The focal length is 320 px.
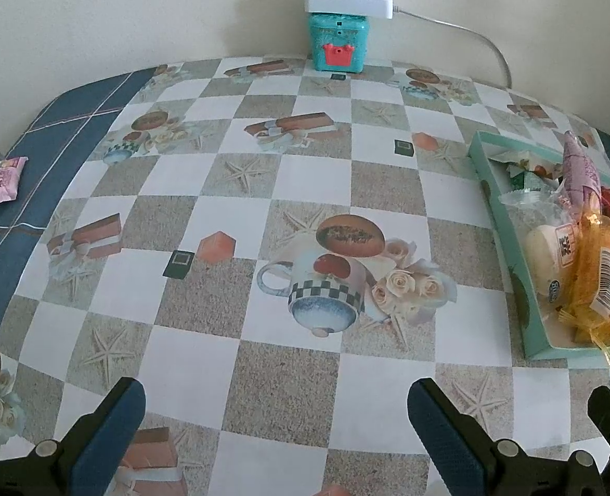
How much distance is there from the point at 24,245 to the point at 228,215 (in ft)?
0.793

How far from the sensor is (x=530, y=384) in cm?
17.8

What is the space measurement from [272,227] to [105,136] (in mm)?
290

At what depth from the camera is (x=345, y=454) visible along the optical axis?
0.159 meters

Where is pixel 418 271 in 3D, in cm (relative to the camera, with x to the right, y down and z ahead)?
(8.6, 1.6, 23.1)

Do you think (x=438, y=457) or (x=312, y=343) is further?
(x=312, y=343)

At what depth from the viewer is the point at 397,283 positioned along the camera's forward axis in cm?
22.5

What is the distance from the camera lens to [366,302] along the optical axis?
21.6 cm

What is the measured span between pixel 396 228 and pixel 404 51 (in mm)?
363

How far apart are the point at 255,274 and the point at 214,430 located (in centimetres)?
11.2

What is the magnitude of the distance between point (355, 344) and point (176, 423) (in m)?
0.128

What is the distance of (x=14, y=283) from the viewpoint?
0.224 meters

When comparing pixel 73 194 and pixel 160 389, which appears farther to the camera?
pixel 73 194

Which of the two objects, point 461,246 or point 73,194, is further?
point 73,194

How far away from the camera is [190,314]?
0.211 meters

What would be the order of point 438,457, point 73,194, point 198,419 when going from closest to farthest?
point 438,457, point 198,419, point 73,194

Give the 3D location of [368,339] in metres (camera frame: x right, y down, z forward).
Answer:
(0.043, 0.059, 0.202)

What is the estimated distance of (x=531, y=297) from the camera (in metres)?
0.188

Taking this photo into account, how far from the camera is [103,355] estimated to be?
0.190 meters

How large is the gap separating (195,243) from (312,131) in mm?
172

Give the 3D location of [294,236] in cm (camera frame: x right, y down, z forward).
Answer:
(-0.8, -0.9, 24.8)

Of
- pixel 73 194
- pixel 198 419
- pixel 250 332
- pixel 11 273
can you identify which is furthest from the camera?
pixel 73 194

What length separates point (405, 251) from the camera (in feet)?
0.791
